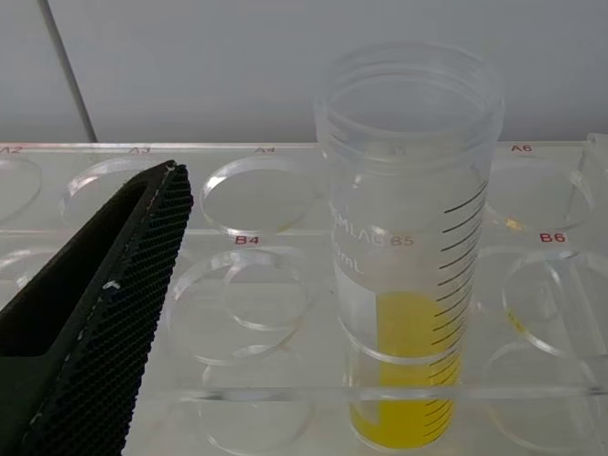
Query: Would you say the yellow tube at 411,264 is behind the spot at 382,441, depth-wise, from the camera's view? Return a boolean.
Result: False
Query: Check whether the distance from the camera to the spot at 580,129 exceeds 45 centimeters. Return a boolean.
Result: False
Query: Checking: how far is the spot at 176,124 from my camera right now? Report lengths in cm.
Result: It's roughly 30.5 centimeters from the lens.
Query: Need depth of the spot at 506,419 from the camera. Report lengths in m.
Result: Around 0.175 meters.
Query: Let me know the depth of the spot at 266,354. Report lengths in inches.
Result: Roughly 7.7 inches from the viewpoint.
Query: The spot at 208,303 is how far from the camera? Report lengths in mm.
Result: Roughly 214 millimeters from the viewpoint.
